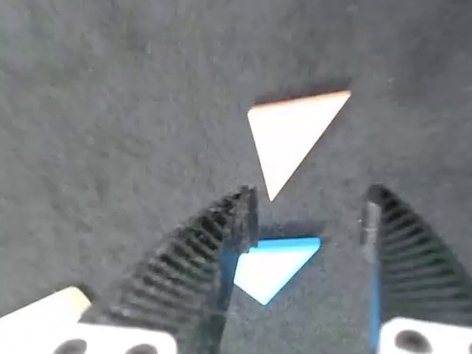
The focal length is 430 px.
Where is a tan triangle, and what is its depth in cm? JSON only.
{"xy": [290, 133], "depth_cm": 14.9}
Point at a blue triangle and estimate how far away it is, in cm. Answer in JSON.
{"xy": [273, 264], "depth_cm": 16.7}
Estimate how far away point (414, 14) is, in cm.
13.7
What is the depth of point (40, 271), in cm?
19.2
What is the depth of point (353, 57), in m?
0.14
